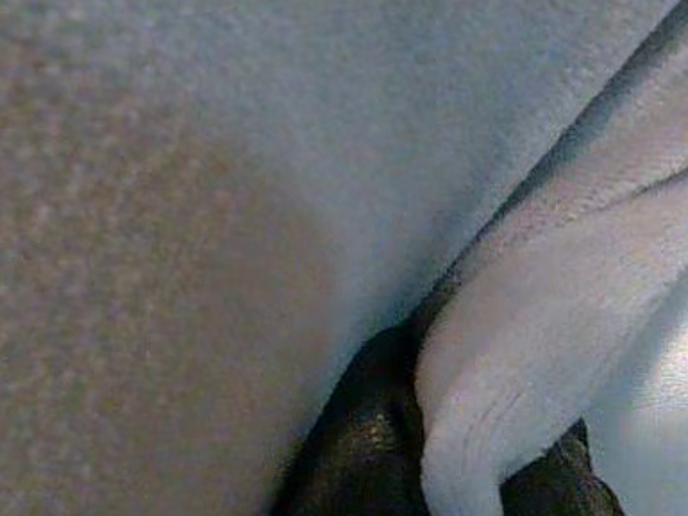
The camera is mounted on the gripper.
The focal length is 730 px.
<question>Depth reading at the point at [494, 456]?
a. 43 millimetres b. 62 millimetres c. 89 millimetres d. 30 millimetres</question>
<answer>b</answer>
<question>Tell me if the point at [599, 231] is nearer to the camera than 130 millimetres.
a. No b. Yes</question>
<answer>b</answer>
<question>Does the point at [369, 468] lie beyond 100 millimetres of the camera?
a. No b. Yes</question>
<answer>a</answer>
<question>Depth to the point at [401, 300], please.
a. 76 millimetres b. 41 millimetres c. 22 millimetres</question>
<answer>a</answer>
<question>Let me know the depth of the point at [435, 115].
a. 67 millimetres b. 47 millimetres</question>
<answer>a</answer>
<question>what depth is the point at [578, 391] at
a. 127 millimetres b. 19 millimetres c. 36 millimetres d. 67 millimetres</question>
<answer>d</answer>
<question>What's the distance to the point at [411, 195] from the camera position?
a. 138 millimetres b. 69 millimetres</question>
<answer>b</answer>
